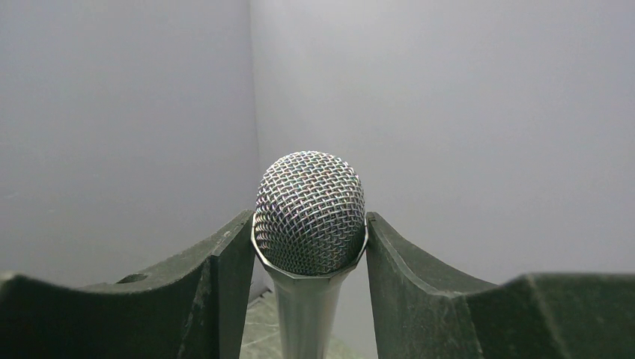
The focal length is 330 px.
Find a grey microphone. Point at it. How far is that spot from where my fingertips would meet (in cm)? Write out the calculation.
Where the fingertips would meet: at (310, 218), depth ≈ 14.9 cm
Grey microphone: at (309, 228), depth ≈ 11.3 cm
Ahead = object depth - fingertip depth = 11.3 - 14.9 = -3.6 cm
Right of the fingertips ≈ 0.1 cm
Down from the fingertips ≈ -0.1 cm
Straight-line distance = √(ahead² + right² + down²) = √((-3.6)² + 0.1² + (-0.1)²) = 3.6 cm
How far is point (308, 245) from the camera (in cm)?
11.5
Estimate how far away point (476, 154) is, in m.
0.484
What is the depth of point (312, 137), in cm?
69.4
